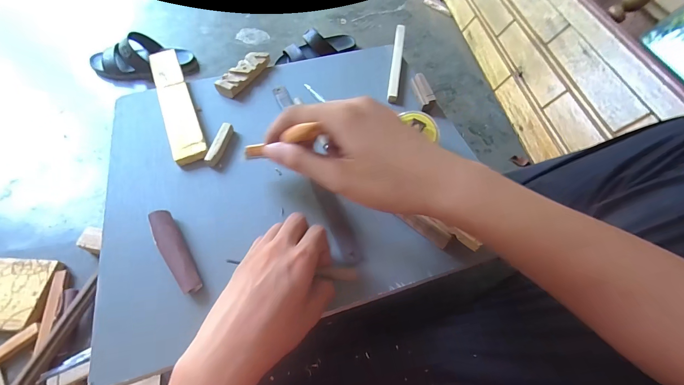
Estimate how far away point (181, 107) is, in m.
0.45
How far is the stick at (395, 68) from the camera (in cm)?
52.5
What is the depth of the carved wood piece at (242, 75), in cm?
49.2
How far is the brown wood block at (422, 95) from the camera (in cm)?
46.9
